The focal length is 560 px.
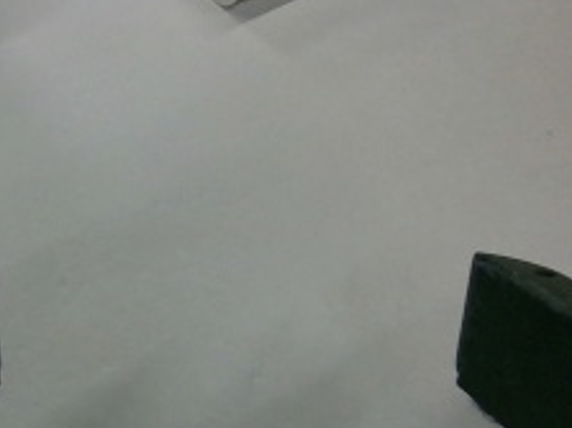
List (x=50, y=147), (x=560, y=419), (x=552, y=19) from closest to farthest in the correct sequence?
(x=560, y=419)
(x=50, y=147)
(x=552, y=19)

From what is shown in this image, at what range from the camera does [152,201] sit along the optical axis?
15.3cm

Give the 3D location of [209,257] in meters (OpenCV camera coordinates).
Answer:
(-0.020, 0.011, 0.144)

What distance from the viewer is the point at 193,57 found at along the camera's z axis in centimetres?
19.1

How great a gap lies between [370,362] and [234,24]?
0.131 meters

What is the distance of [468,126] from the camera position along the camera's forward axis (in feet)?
0.605

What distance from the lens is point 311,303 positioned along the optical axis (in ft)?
0.460

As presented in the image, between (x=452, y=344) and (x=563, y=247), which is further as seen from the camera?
(x=563, y=247)

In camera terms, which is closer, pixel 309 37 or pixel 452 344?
pixel 452 344

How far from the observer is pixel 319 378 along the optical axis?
129mm

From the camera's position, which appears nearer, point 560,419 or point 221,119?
point 560,419

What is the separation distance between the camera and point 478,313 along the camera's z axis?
0.316ft

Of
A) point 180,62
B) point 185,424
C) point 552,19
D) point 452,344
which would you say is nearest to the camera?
point 185,424

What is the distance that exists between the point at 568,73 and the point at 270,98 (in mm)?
100

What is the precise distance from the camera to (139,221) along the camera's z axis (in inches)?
5.83

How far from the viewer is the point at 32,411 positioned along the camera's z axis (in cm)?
11.4

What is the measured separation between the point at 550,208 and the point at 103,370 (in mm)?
127

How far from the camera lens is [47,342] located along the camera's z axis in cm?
12.4

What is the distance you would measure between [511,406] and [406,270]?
6.1 centimetres

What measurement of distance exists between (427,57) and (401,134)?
0.039 metres

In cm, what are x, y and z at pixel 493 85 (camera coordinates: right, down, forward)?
(6.6, -4.1, 19.7)

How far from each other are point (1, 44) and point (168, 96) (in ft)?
0.218

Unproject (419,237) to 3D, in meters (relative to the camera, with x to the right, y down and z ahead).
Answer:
(0.034, 0.006, 0.157)
